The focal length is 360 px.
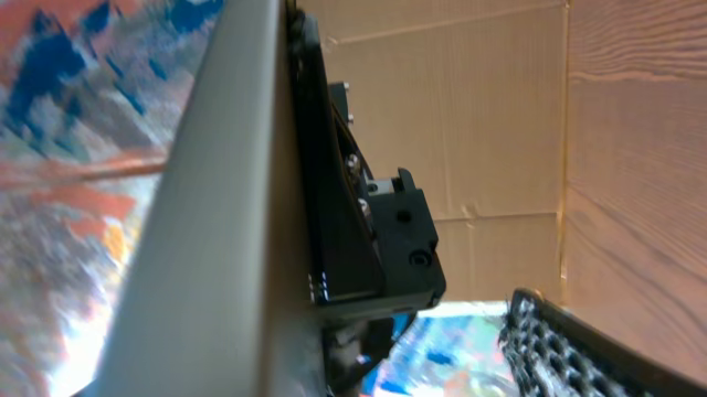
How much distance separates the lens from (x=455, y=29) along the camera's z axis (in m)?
0.662

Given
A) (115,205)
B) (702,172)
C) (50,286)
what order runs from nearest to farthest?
(702,172), (115,205), (50,286)

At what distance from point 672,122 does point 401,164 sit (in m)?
0.448

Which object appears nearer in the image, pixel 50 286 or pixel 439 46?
pixel 439 46

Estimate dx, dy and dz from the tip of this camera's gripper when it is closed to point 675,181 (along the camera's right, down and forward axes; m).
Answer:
(0.340, -0.051, 0.276)

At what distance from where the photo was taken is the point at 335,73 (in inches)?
28.71

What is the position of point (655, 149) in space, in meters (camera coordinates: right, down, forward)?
(0.345, -0.053, 0.400)

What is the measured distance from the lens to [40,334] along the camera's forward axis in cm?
112.0

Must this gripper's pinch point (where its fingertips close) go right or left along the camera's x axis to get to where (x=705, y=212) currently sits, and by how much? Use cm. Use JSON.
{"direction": "right", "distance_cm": 33.3}

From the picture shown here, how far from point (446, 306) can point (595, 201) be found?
40.1 cm

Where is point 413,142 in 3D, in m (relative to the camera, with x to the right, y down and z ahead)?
(0.131, -0.111, 0.737)

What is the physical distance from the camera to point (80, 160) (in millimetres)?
914

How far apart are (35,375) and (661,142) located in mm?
1710

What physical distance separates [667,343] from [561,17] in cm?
52.8

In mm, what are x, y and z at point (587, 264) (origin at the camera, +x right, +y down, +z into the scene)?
(407, 116, 610)

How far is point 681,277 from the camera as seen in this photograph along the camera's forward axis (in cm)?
37.4

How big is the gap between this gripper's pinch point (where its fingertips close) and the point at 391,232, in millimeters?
50

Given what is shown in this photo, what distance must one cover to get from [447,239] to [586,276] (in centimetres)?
25.9

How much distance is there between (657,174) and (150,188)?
98.4 cm

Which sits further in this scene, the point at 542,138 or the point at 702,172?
the point at 542,138

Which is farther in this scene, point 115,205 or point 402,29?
point 115,205

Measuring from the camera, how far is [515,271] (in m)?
0.770

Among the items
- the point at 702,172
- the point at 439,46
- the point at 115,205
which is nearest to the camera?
the point at 702,172

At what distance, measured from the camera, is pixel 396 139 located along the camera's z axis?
0.743 meters

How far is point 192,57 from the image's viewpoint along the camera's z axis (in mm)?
781

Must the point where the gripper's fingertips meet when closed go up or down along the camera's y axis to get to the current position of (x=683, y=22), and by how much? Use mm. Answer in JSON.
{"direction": "up", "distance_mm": 204}

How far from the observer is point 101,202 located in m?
0.939
